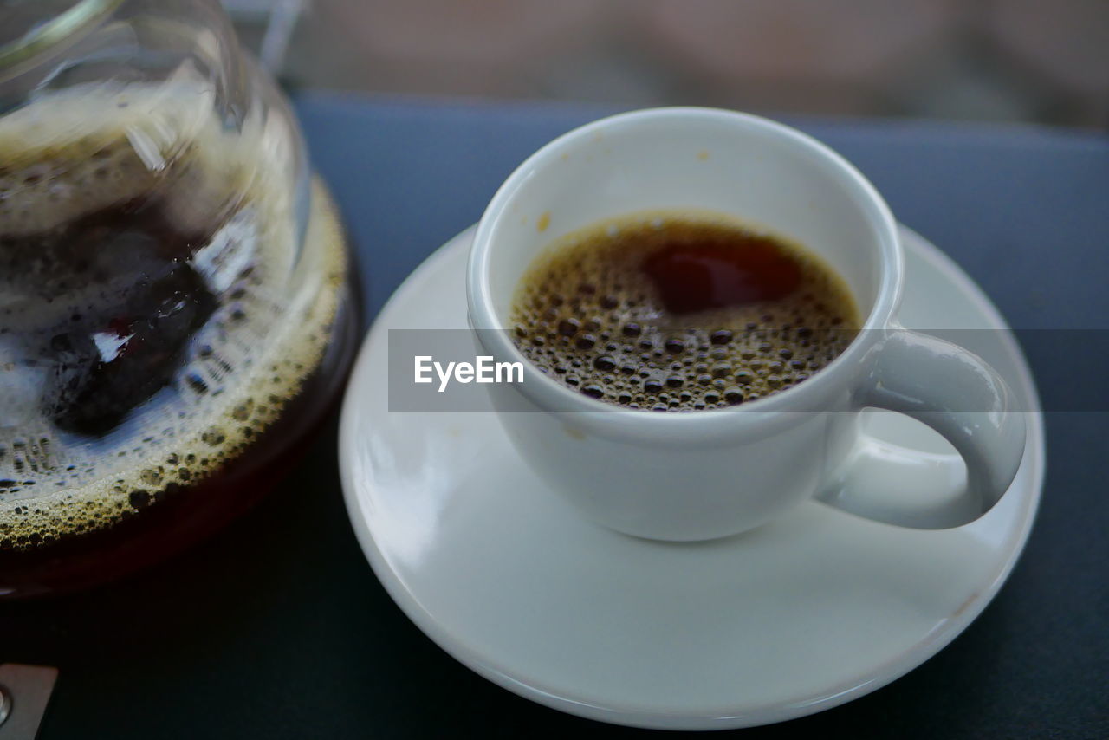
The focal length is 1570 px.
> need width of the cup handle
around 3.2 cm
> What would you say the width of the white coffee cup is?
around 8.2 cm
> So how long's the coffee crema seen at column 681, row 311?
around 7.2 cm
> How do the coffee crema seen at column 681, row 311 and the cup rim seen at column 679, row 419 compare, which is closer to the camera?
the cup rim
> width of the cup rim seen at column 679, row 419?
around 8.0 cm
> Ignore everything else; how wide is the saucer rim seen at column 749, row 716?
around 12.3 cm
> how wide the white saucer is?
around 12.7 cm
